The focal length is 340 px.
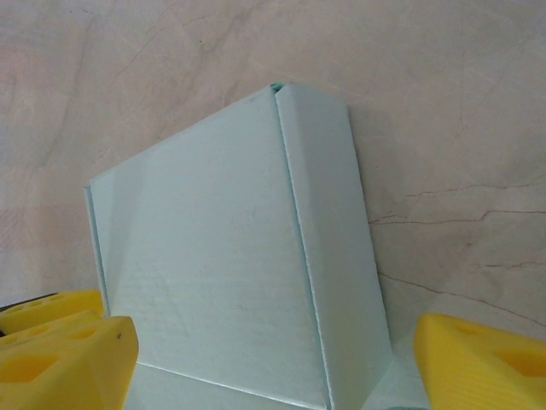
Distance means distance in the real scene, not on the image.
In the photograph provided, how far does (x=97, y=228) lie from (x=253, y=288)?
0.120 m

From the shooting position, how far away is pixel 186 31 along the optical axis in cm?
19.0

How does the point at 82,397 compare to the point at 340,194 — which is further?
the point at 340,194

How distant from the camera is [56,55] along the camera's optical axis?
308 mm

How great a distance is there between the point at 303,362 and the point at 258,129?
75 millimetres

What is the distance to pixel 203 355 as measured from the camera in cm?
13.7

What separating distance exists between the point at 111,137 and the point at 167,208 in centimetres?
14.7

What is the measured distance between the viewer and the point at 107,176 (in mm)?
176

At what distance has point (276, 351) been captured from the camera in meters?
0.110

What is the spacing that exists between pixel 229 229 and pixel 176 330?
0.200 feet

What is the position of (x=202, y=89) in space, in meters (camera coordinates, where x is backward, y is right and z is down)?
(-0.185, -0.037, -0.065)

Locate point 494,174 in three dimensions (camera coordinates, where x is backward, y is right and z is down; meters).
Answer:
(-0.104, 0.070, -0.010)

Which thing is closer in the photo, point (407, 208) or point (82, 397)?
point (82, 397)

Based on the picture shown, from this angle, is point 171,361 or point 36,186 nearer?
point 171,361

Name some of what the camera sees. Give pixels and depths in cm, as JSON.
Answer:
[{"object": "box", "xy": [205, 256], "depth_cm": 12.9}]

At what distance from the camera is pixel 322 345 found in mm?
100

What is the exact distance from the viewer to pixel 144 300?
0.163 meters

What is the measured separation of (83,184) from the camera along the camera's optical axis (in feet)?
0.970
